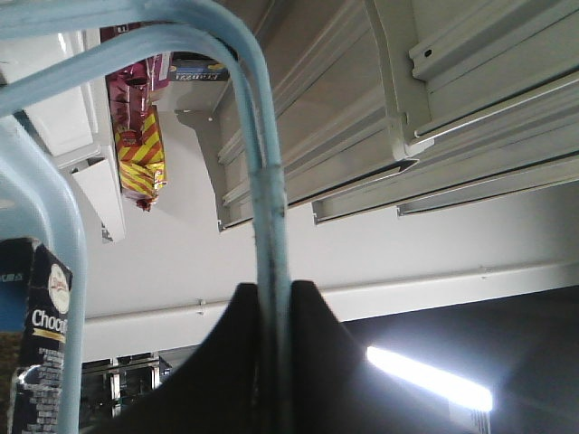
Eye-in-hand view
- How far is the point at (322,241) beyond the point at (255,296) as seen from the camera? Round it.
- 1.39 m.
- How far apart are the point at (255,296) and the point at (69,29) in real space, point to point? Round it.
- 0.11 m.
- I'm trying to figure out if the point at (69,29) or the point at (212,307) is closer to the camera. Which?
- The point at (69,29).
